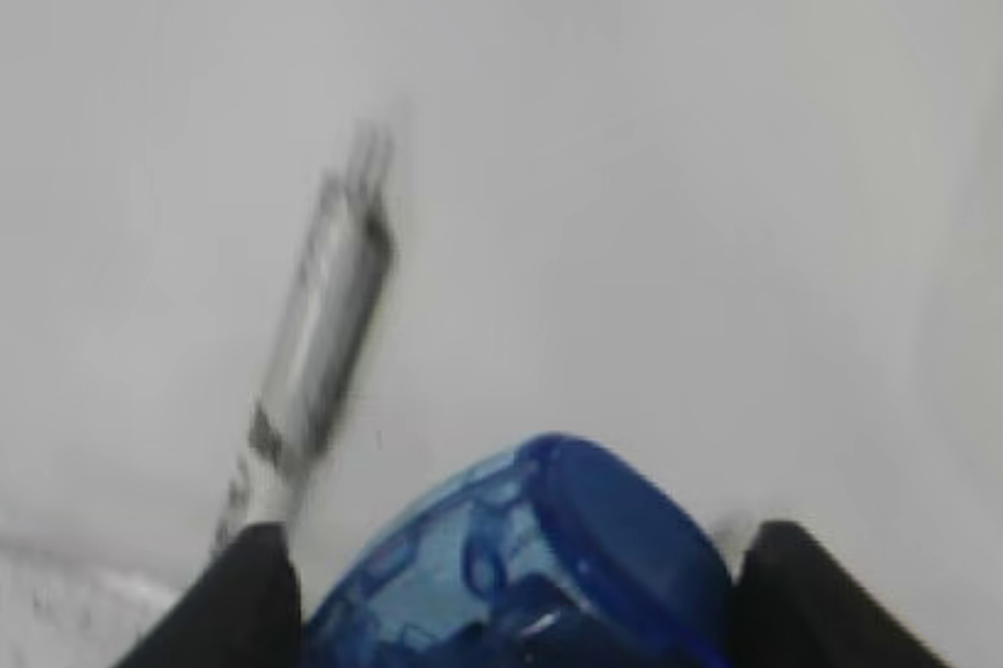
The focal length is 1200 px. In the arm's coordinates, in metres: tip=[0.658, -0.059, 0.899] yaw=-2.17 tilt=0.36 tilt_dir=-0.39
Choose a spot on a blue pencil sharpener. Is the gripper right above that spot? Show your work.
Blue pencil sharpener: at (529, 644)
Where the gripper would land: (514, 557)
Offset right in the image ≈ 0.003 m
Offset up in the image ≈ -0.002 m
Image right, in the arm's axes = (cos(yaw), sin(yaw)) = (cos(-2.17), sin(-2.17)) = (-0.564, -0.826)
Image up, in the arm's axes = (-sin(yaw), cos(yaw)) = (0.826, -0.564)
Move = offset right × image right + offset up × image up = 0.003 × (-0.564, -0.826) + (-0.002) × (0.826, -0.564) = (-0.003, -0.001) m
Target = tip + move = (0.658, -0.059) + (-0.003, -0.001) = (0.655, -0.060) m
Distance to move = √((-0.003)² + (-0.001)²) = 0.003 m
Lined up (within 0.02 m)? 0.003 < 0.02, so yes
